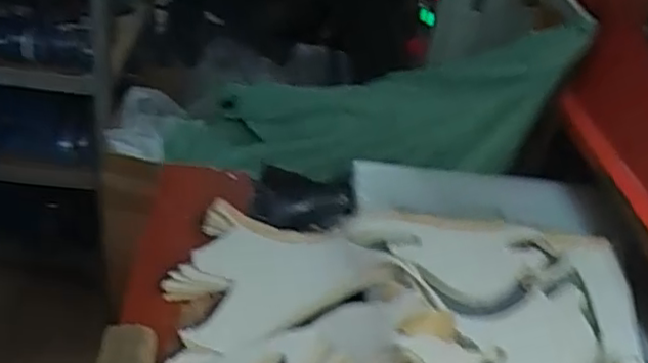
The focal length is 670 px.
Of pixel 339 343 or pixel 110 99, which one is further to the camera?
pixel 110 99

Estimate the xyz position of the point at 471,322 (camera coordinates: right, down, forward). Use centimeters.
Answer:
(14.3, 13.7, 64.7)

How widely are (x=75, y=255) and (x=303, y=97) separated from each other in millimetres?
992

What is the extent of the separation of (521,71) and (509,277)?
0.30 meters

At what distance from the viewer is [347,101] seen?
973 millimetres

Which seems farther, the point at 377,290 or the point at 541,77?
the point at 541,77

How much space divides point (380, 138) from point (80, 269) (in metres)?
1.09

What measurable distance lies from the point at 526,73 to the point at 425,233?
27.4cm

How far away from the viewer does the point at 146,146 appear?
1.54 metres

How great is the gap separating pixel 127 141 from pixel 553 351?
1.17 metres

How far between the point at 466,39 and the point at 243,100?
22.71 inches

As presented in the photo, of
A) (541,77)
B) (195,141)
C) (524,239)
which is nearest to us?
(524,239)

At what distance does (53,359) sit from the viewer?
5.499ft

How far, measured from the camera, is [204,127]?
1144mm

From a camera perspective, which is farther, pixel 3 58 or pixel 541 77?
pixel 3 58

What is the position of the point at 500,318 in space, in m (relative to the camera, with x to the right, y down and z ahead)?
(0.175, 0.136, 0.664)

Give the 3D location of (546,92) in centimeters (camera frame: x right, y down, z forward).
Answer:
(28.7, -11.5, 85.9)

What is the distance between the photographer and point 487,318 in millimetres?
662

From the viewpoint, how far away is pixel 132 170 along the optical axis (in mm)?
1559

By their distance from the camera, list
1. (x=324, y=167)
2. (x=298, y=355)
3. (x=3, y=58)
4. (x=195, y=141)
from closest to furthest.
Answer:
(x=298, y=355) < (x=324, y=167) < (x=195, y=141) < (x=3, y=58)

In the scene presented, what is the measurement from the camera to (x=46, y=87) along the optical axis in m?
1.54

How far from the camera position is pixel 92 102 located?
5.126ft

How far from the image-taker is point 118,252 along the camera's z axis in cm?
173.5
